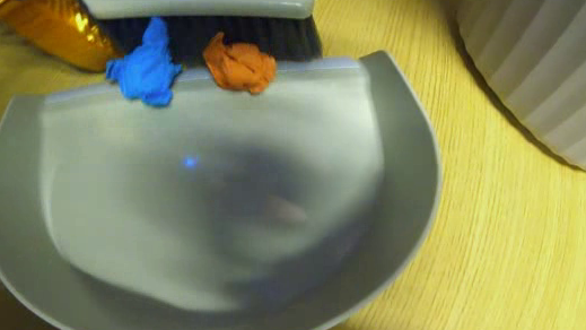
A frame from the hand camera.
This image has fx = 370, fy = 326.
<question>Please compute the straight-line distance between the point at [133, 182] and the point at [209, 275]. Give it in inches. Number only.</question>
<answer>2.3</answer>
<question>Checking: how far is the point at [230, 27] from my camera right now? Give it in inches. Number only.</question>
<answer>6.2</answer>
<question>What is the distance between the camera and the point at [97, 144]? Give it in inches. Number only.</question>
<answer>6.2</answer>
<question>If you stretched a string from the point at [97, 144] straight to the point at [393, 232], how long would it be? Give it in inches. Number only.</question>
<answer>5.6</answer>
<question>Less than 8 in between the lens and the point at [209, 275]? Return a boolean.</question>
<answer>True</answer>
